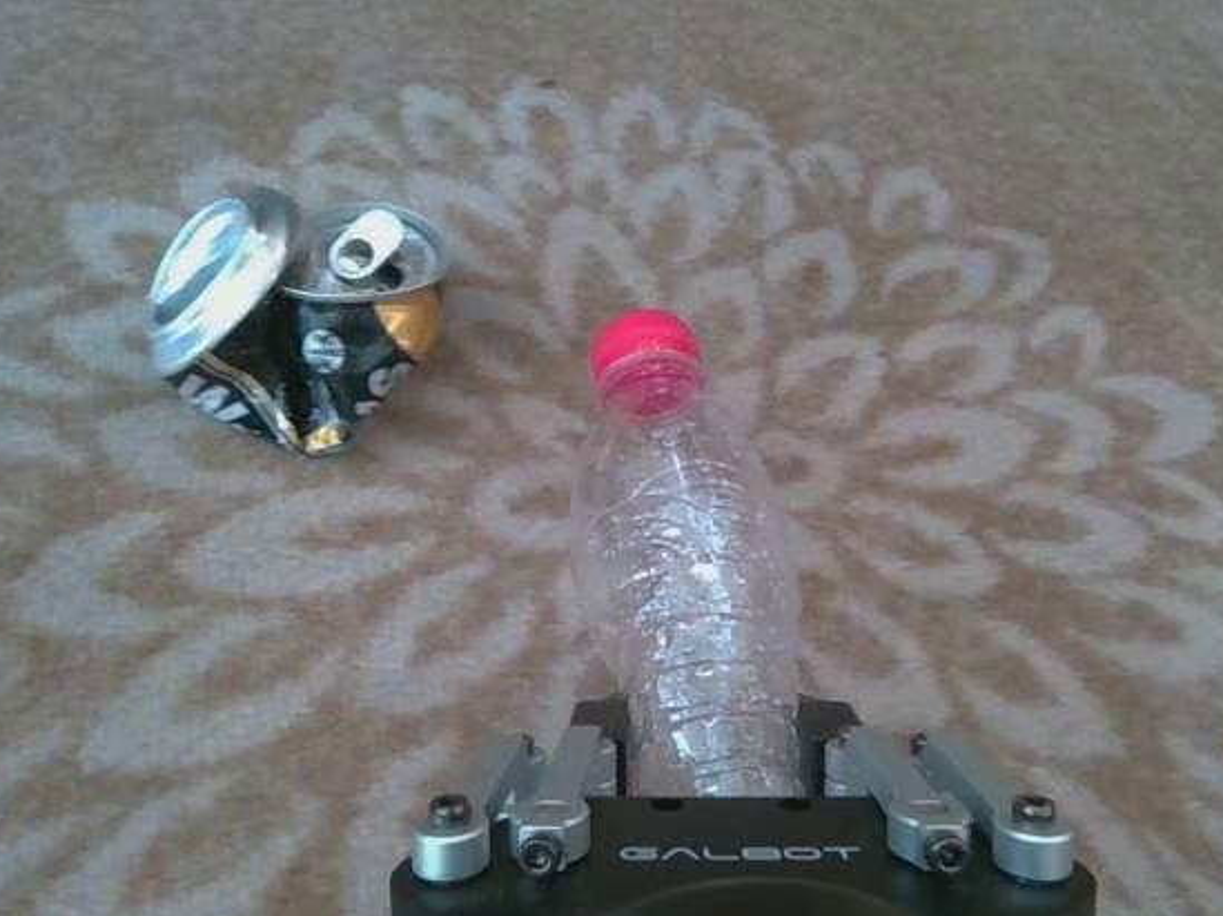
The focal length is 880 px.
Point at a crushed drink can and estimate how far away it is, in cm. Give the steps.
Location: (299, 313)
Endpoints: (149, 301), (435, 342)
Apparent size = √((435 - 149)² + (342 - 301)²) = 289 px
Physical size ≈ 8.5 cm
Distance from the camera = focal length × physical size / apparent size = 880 × 8.5 / 289 = 25.9 cm
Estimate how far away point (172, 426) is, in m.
0.26
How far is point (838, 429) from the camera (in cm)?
31.0
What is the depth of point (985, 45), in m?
0.48
